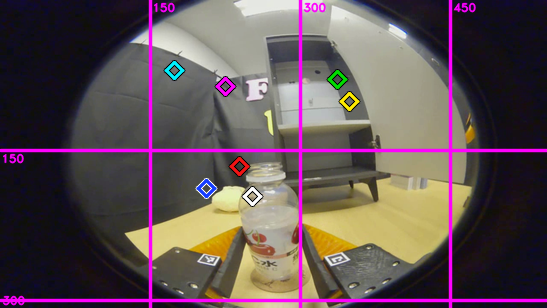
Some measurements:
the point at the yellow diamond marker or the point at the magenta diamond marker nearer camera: The point at the yellow diamond marker
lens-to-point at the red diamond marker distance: 1.19m
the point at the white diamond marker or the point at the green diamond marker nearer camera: The point at the white diamond marker
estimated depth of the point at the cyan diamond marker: 0.75m
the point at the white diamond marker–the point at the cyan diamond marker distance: 1.41m
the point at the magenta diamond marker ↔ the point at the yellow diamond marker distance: 1.28m
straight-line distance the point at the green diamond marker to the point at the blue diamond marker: 1.34m
